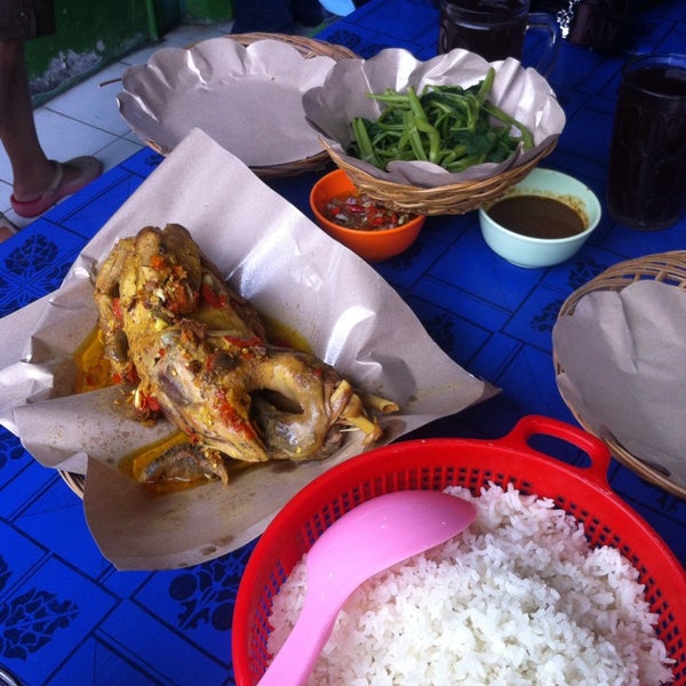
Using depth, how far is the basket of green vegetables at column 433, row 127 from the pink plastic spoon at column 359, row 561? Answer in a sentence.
My estimate is 39.9 centimeters.

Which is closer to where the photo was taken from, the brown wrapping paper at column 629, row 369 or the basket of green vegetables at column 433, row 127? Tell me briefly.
The brown wrapping paper.

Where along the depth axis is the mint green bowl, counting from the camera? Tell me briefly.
Close to 79.0 centimeters.

